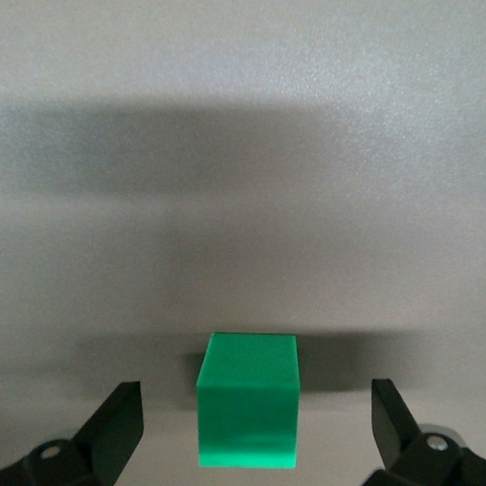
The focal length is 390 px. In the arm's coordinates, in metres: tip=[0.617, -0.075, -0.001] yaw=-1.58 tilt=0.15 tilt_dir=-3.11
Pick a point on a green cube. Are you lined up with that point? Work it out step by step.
Green cube: pixel (247, 382)
Where the gripper would land: (257, 387)
Offset right in the picture: about -0.001 m
Offset up in the picture: about 0.022 m
Picture right, in the arm's axes = (cos(yaw), sin(yaw)) = (cos(-1.58), sin(-1.58)) = (-0.009, -1.000)
Picture up, in the arm's axes = (-sin(yaw), cos(yaw)) = (1.000, -0.009)
Move = offset right * picture right + offset up * picture up = -0.001 * (-0.009, -1.000) + 0.022 * (1.000, -0.009) = (0.022, 0.001) m
New position = tip + move = (0.617, -0.075) + (0.022, 0.001) = (0.639, -0.074) m
Length of the move = sqrt(0.022^2 + 0.001^2) = 0.022 m
Lined up (within 0.02 m)? 0.022 >= 0.02, so no
